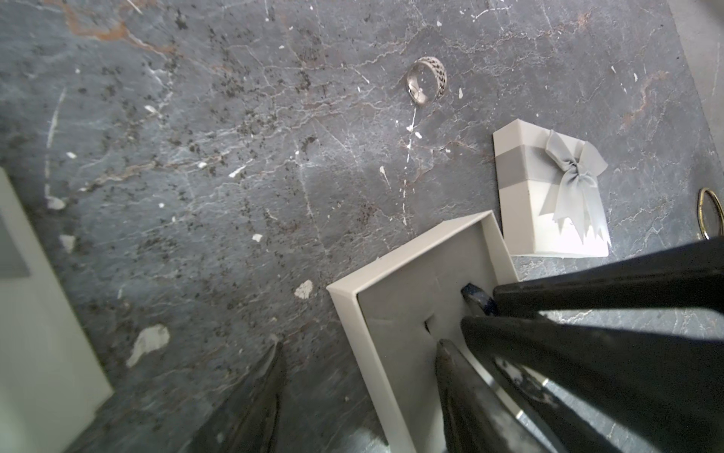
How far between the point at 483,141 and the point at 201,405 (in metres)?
0.186

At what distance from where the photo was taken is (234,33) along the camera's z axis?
0.111m

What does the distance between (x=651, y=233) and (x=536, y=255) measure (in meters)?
0.189

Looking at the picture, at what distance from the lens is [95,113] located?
0.088 meters

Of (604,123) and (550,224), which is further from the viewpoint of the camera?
(604,123)

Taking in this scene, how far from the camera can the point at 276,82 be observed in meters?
0.115

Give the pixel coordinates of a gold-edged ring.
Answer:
(711,214)

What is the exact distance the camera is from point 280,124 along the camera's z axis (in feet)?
0.369

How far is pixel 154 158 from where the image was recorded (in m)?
0.092

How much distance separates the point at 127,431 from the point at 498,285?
5.59 inches

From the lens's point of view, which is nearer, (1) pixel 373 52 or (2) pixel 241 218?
(2) pixel 241 218

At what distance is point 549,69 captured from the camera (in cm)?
21.0

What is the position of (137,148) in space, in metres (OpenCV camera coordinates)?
(-0.080, -0.023, 0.091)

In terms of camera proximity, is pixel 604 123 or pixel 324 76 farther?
pixel 604 123

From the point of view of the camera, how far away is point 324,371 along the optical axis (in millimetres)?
103

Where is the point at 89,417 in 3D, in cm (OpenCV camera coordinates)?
(-8.1, 5.6, 7.5)

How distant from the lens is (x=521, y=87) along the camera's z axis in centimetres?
18.9

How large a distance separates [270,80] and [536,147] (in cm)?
14.9
